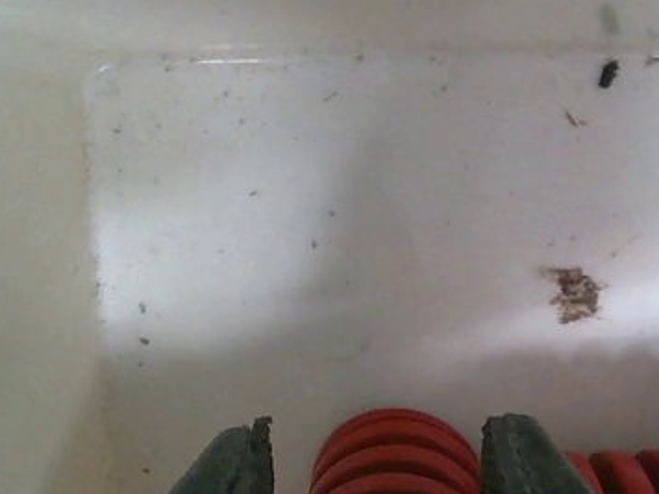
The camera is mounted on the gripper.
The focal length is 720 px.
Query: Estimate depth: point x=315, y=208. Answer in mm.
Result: Maybe 123mm.
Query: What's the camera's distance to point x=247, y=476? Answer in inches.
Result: It's 3in away.
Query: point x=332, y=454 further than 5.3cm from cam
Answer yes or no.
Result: Yes
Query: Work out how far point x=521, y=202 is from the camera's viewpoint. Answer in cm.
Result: About 12cm from the camera.
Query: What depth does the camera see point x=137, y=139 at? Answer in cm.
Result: Looks like 12cm.
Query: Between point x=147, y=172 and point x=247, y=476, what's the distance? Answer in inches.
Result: I get 2in.
